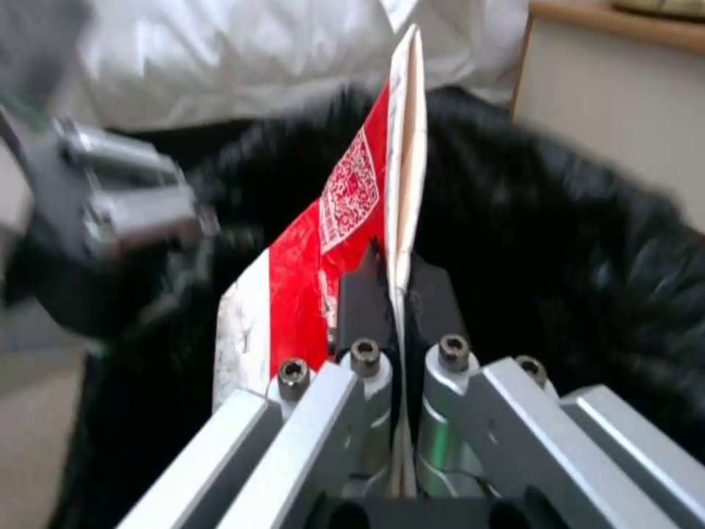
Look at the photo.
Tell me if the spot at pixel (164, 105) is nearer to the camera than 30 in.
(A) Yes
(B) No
A
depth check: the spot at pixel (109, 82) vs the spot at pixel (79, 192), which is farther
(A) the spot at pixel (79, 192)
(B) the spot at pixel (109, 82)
B
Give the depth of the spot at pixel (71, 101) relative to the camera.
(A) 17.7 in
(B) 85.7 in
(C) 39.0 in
A
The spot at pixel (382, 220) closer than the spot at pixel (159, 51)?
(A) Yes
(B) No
A
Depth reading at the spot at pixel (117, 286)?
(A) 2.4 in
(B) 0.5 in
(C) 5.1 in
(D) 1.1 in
C
